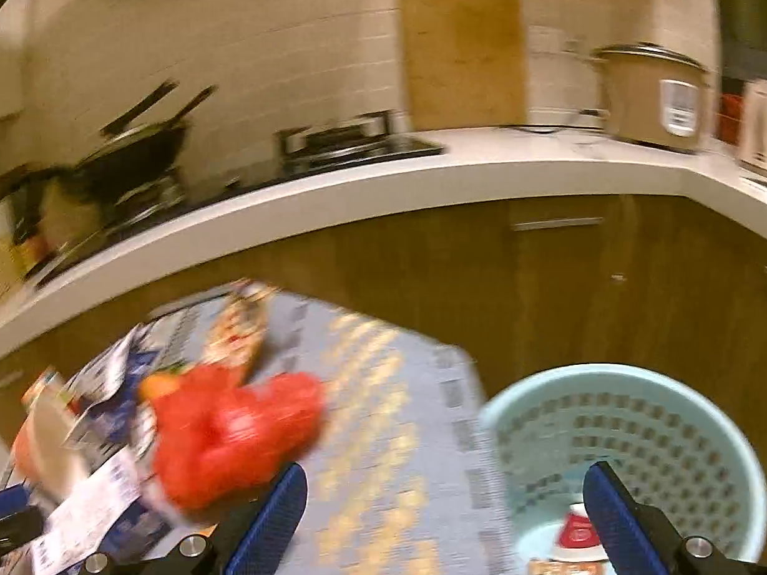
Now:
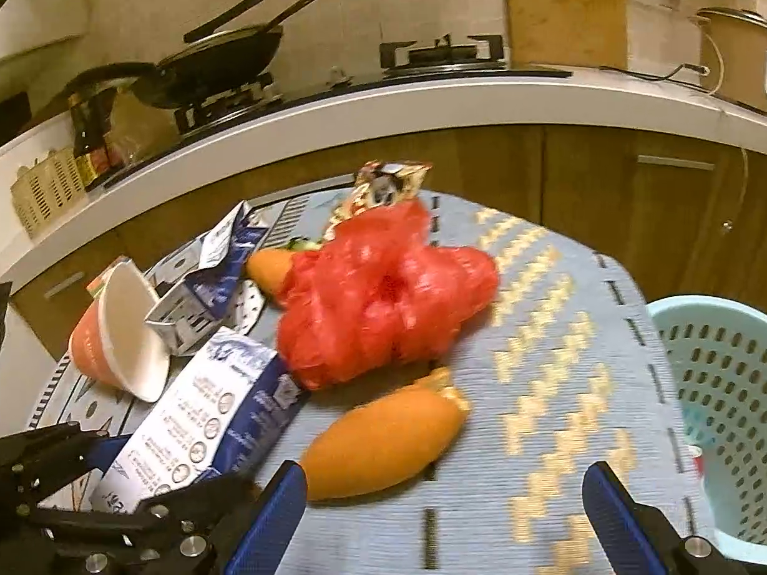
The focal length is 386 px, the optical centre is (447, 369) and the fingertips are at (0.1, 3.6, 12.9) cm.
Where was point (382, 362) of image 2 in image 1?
[221, 492]
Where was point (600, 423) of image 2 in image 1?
[406, 535]
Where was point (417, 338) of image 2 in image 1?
[241, 474]
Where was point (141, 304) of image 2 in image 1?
[59, 431]
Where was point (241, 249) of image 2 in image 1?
[135, 375]
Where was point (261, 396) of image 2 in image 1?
[125, 525]
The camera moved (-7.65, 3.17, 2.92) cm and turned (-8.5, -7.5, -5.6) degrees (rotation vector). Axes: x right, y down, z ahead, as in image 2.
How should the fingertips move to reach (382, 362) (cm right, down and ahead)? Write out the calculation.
Match in image 1: (221, 492)
Lens distortion: too large to triangulate
Estimated depth ≈ 17.3 cm
Right of the camera = (x - centre x) · depth / focal length = (382 - 447) · 17.3 / 386 = -2.9 cm
Down from the camera = (y - centre y) · depth / focal length = (362 - 369) · 17.3 / 386 = -0.3 cm
From the fingertips = (right, down, depth) - fingertips = (-2.9, -0.3, 17.3) - (0.1, 3.6, 12.9) = (-3.0, -3.9, 4.4) cm
Between the fingers? no
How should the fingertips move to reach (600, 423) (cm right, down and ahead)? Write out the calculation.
Match in image 1: (406, 535)
Lens distortion: too large to triangulate
Estimated depth ≈ 17.1 cm
Right of the camera ≈ 7.2 cm
Down from the camera ≈ 2.6 cm
From the fingertips = (right, down, depth) - fingertips = (7.2, 2.6, 17.1) - (0.1, 3.6, 12.9) = (7.1, -1.0, 4.2) cm
Between the fingers? no
